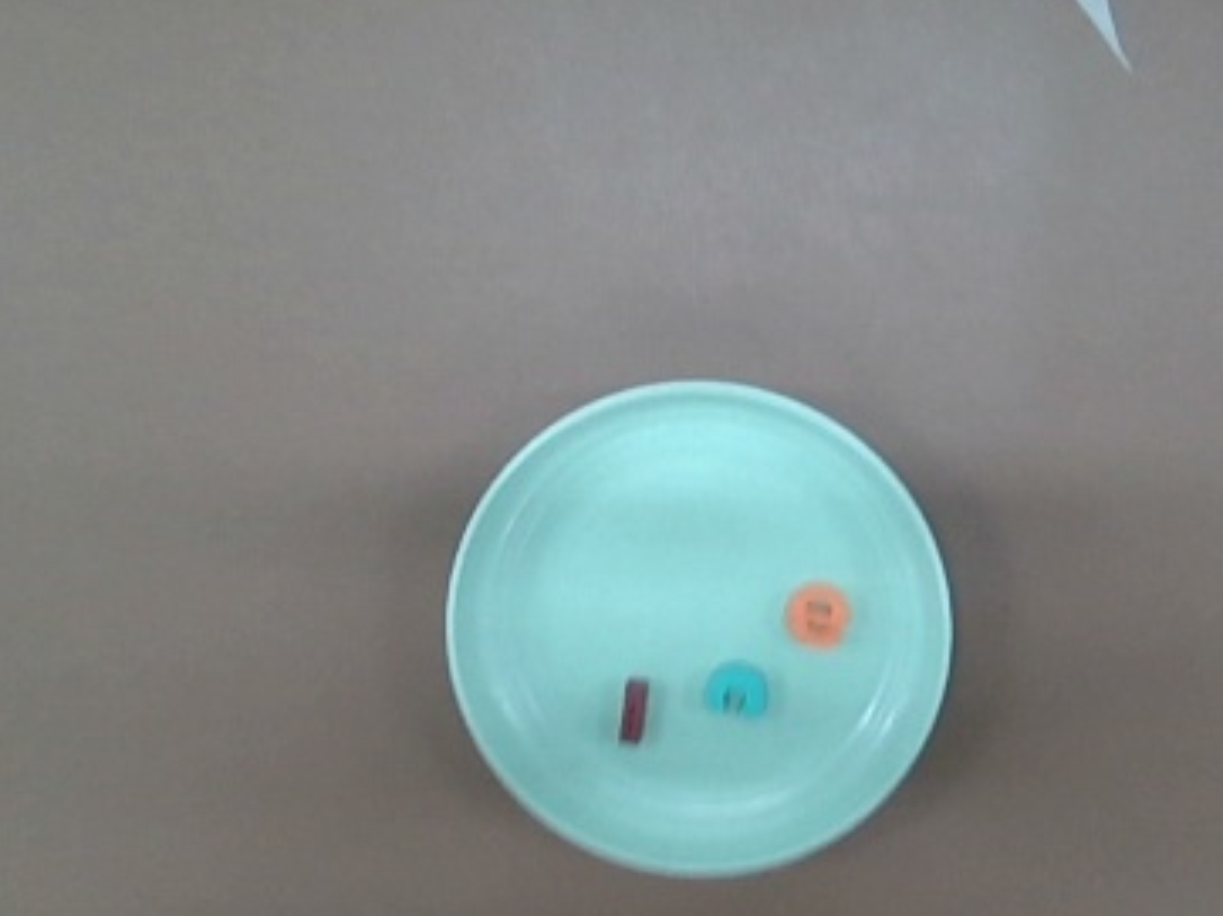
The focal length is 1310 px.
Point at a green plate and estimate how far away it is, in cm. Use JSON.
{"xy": [636, 549], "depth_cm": 52.7}
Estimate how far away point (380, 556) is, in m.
0.538
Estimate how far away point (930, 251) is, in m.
0.502
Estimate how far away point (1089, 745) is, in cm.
53.9
